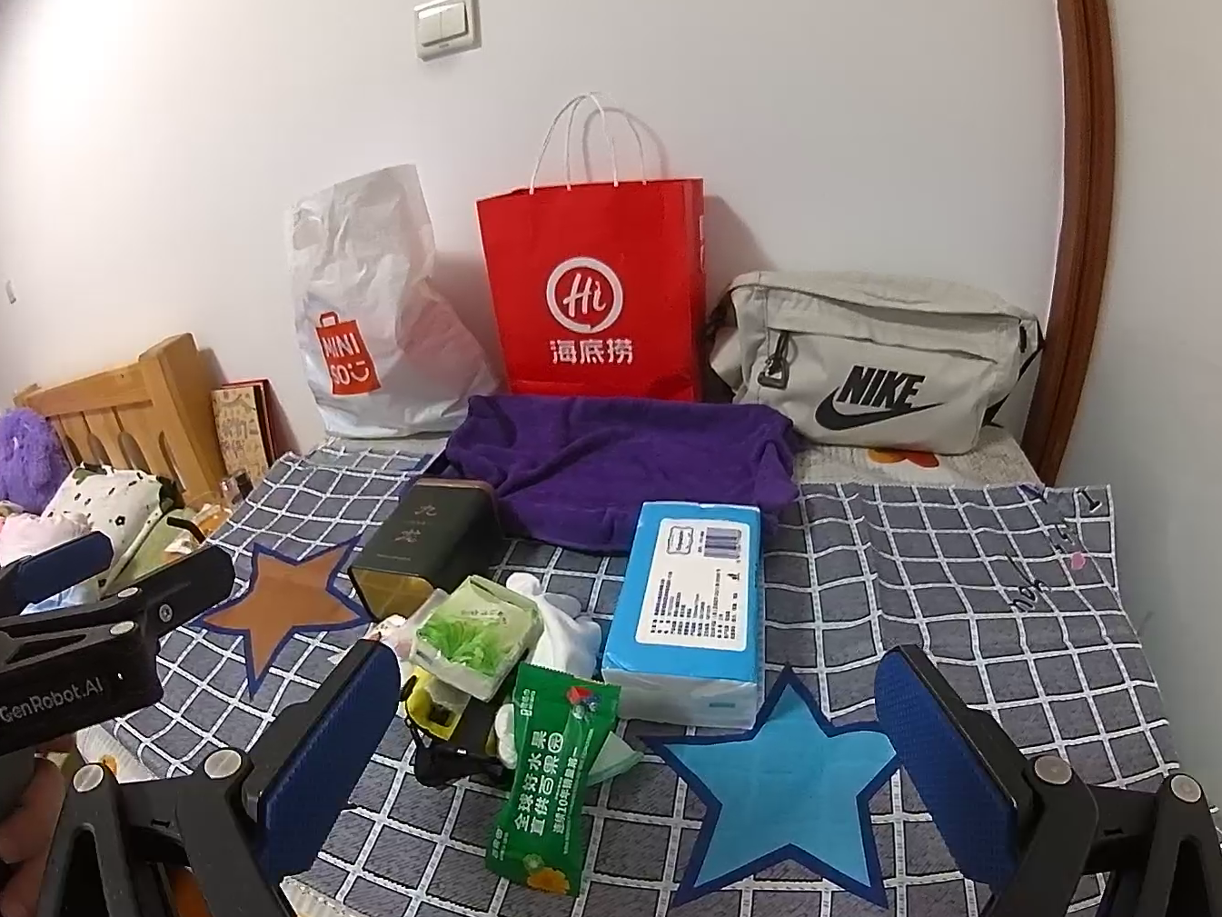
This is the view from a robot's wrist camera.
Would someone be mistaken to describe the blue tissue pack as bigger than the grey waist bag located at <856, 356>?
[A] yes [B] no
A

From one position equally far from both, which of the grey waist bag located at <856, 356> or the blue tissue pack would only fit entirely in the frame at a wider zoom?
[A] the grey waist bag [B] the blue tissue pack
A

